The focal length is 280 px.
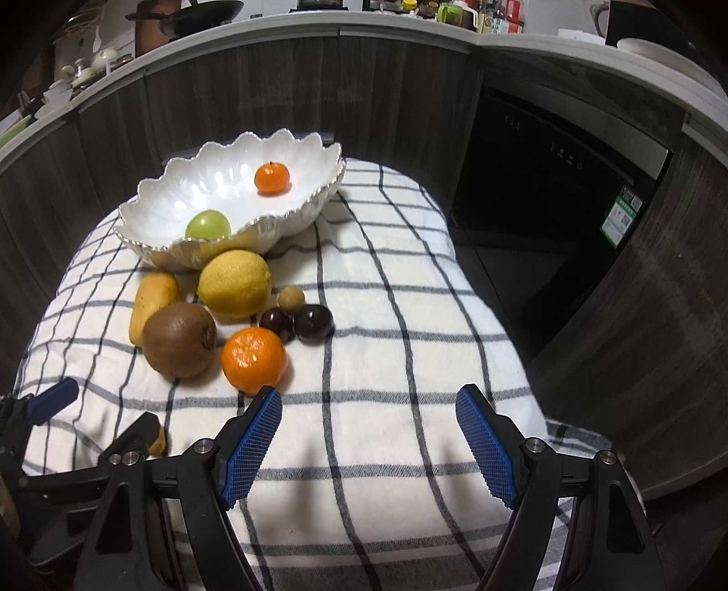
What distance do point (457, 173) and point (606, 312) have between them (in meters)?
0.680

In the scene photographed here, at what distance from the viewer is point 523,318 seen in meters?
0.550

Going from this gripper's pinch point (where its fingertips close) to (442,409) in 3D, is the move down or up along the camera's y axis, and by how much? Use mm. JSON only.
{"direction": "down", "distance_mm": 31}

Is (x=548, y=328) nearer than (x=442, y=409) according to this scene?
No

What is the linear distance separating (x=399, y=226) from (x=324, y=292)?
13.3 cm

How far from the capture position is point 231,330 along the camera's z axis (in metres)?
0.212

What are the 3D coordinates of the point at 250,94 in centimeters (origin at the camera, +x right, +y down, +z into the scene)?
(-32.9, -61.2, 55.5)

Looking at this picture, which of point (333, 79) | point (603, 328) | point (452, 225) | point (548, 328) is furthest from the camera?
point (452, 225)

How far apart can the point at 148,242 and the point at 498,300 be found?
2.348 feet

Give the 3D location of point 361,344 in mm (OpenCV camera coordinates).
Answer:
(-5, 24, 214)

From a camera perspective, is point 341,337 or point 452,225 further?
point 452,225

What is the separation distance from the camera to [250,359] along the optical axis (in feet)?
0.537

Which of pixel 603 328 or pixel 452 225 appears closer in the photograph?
pixel 603 328

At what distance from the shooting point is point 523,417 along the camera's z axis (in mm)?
179

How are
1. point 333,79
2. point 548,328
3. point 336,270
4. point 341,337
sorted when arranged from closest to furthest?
point 341,337 → point 336,270 → point 548,328 → point 333,79

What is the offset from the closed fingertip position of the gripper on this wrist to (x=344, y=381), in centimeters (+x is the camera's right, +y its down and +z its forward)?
(-1.8, 1.2, 6.5)

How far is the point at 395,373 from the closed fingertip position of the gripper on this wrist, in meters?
0.075

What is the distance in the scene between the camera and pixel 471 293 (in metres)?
0.257

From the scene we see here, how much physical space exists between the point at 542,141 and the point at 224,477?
0.629 m

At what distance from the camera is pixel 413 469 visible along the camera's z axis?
0.516 ft

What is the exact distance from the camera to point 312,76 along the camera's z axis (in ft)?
1.779

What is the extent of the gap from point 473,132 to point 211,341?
0.838 m

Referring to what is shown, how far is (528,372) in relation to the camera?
1.709ft

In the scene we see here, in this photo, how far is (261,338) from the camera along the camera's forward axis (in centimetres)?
17.2

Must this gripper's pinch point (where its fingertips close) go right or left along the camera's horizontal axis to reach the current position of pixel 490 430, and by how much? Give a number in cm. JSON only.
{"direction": "right", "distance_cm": 3.9}

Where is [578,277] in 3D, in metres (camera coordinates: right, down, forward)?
(0.354, -0.060, 0.371)

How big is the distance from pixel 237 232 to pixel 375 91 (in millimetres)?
691
